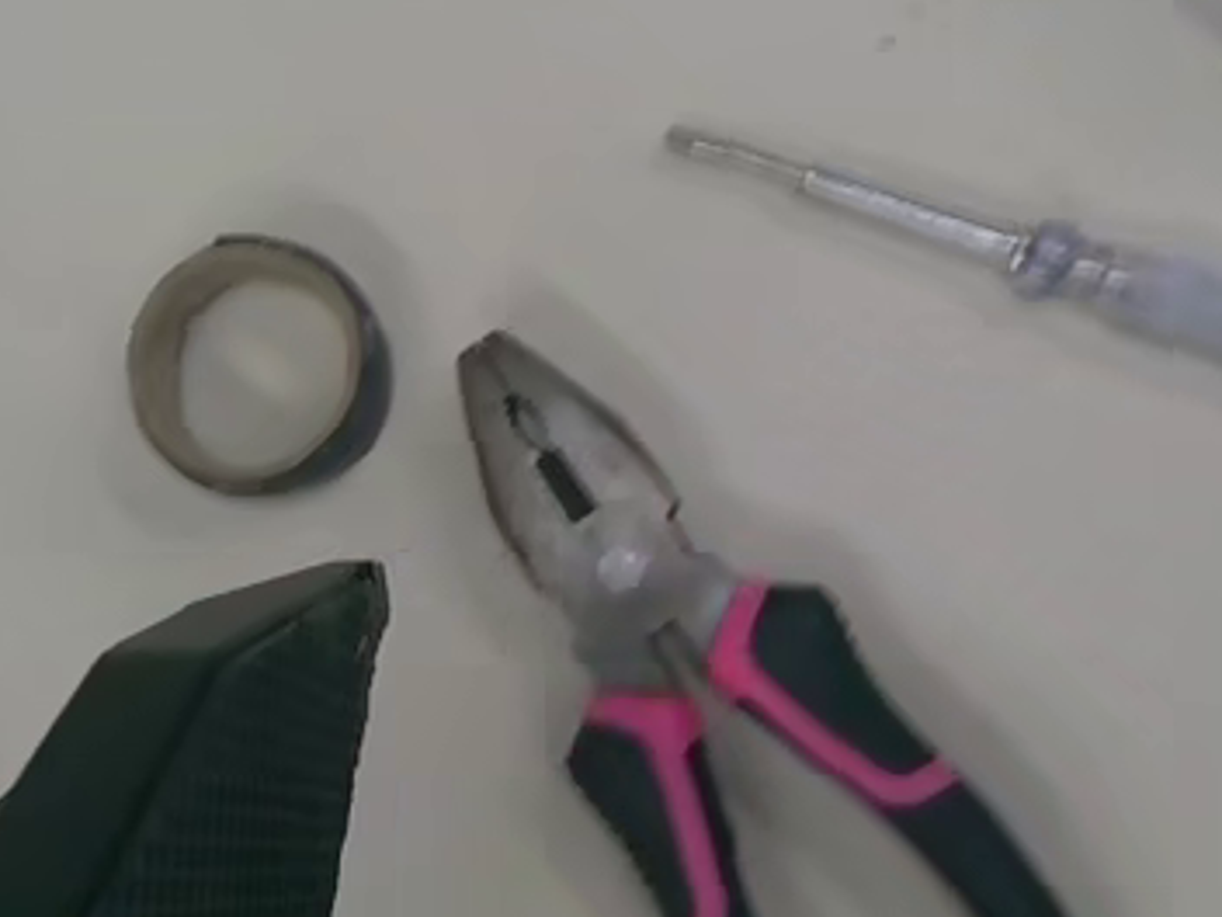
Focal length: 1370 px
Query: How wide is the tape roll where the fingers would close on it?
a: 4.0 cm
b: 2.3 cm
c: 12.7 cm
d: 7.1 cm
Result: a: 4.0 cm
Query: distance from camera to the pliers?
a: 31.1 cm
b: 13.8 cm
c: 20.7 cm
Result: c: 20.7 cm
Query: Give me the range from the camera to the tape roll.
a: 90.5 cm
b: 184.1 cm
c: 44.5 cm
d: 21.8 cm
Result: d: 21.8 cm
